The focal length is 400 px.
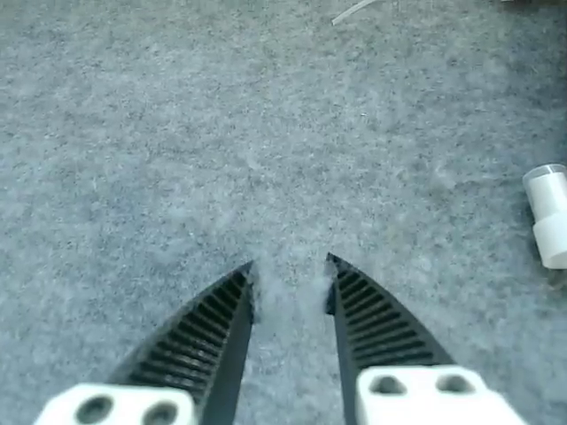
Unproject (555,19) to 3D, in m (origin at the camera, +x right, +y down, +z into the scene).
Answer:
(0.161, -0.113, 0.235)

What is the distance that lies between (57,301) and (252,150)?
4.74 inches

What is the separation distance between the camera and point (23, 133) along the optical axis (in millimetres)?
245

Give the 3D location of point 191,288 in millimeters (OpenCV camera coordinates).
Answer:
(-42, 35, 184)

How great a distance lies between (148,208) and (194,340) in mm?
126

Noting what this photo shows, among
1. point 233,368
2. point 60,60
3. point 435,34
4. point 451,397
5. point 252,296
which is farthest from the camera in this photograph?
point 60,60

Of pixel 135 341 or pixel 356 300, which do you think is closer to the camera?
pixel 356 300

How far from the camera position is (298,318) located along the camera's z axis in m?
0.172

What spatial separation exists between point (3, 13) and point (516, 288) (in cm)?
39.3

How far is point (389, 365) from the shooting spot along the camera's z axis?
0.284 feet

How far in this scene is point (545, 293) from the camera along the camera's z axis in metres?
0.164

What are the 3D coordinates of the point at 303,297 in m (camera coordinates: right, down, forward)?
(0.009, 0.038, 0.176)

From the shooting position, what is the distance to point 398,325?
0.099 metres

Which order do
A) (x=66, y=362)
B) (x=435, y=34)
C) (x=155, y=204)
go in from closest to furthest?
(x=66, y=362), (x=155, y=204), (x=435, y=34)

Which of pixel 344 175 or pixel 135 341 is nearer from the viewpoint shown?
pixel 135 341

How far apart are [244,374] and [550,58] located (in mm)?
230

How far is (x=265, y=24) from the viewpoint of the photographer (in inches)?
10.39

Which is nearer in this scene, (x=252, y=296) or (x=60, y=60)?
(x=252, y=296)

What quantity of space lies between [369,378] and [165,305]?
0.410ft

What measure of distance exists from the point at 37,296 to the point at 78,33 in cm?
19.2

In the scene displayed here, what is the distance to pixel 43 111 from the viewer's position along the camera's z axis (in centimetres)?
25.2

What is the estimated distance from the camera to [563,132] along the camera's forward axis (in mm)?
198

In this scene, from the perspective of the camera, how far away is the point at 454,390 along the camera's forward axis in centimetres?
7.9
